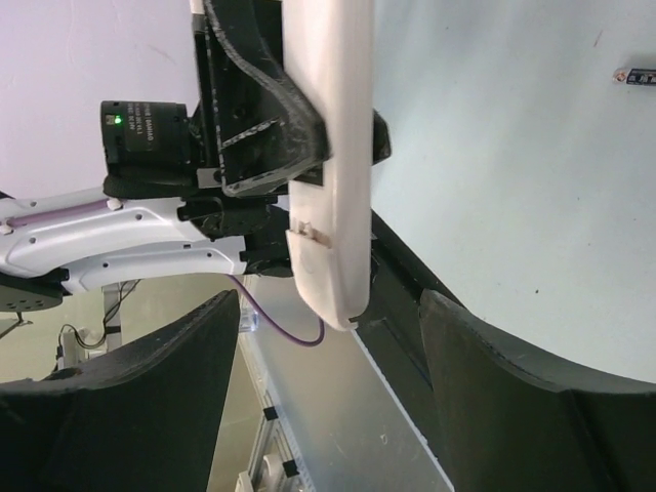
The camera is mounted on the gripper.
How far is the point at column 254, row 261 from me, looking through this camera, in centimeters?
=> 47.9cm
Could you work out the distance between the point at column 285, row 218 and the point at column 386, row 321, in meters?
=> 0.179m
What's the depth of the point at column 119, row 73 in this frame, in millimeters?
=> 616mm
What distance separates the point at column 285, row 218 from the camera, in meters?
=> 0.508m
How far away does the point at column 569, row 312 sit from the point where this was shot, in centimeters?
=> 29.5cm
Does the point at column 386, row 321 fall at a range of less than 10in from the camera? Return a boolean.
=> false
